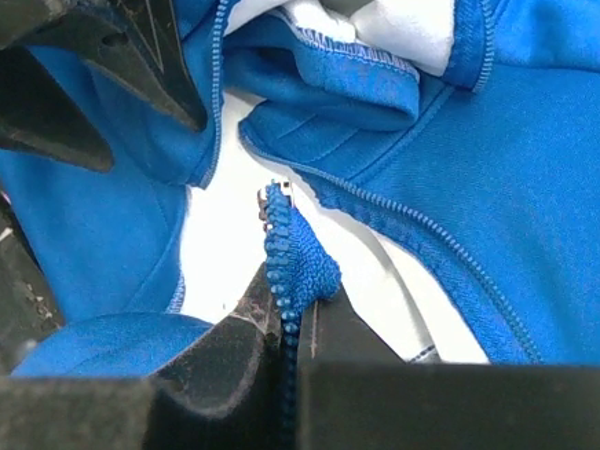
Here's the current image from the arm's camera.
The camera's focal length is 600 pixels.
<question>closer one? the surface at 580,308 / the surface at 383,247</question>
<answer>The surface at 580,308</answer>
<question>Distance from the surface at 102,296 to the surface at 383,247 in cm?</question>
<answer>About 14.4 cm</answer>
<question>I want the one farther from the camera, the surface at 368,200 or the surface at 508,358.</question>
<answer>The surface at 368,200</answer>
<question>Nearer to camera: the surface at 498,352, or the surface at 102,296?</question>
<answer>The surface at 498,352</answer>
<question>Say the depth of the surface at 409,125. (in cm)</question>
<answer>About 27.1 cm</answer>
